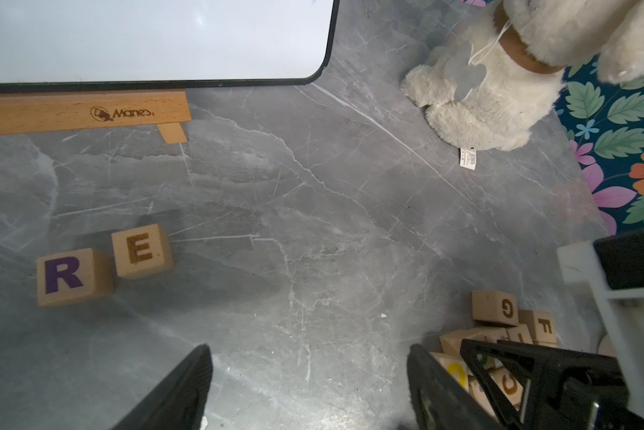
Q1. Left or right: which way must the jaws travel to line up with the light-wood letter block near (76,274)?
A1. left

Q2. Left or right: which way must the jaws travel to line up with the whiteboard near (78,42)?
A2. left

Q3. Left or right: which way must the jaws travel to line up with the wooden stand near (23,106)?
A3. left

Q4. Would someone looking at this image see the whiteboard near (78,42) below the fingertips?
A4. No

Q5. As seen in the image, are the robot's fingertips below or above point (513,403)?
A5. Above

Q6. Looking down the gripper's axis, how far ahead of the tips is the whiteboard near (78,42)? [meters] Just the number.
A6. 0.122

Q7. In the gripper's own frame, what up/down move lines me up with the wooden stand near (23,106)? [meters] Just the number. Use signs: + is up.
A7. 0.078

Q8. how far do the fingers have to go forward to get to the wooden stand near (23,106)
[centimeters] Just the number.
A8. 10.0

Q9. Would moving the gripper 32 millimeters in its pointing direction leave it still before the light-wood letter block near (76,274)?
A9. Yes

